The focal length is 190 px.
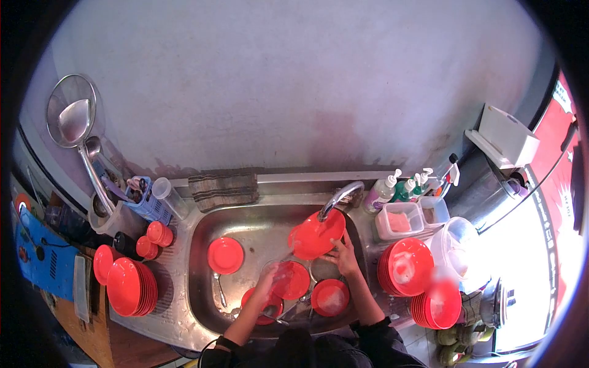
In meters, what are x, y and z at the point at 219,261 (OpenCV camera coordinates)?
(-0.291, 0.270, 0.618)

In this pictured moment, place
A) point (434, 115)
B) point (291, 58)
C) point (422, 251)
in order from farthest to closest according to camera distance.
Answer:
point (434, 115), point (422, 251), point (291, 58)

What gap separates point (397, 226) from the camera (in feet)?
1.773

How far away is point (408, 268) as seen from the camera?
0.463 meters

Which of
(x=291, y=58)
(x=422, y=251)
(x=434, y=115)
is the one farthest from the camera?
(x=434, y=115)

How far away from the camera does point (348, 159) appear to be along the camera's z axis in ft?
2.254

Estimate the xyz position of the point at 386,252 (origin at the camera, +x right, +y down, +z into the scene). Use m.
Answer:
(0.255, 0.187, 0.481)

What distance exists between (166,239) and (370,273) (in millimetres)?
661

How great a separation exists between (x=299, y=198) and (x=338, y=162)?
0.661 ft

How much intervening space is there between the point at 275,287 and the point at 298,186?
14.11 inches

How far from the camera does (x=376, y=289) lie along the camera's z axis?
1.650 feet

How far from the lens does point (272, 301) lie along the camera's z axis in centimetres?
56.7

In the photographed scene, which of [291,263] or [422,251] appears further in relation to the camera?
[291,263]

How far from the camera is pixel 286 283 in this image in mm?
601

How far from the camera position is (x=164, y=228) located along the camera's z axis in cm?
47.2

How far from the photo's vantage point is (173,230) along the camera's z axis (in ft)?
1.711

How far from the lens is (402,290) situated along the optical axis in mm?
408

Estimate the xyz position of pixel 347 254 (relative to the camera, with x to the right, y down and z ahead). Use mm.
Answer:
(121, 162, 430)

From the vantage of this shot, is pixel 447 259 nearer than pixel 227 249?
Yes

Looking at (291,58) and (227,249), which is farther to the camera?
(227,249)

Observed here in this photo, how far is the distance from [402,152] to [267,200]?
569mm

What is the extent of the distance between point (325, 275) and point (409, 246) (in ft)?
1.063

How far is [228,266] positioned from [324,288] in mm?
357
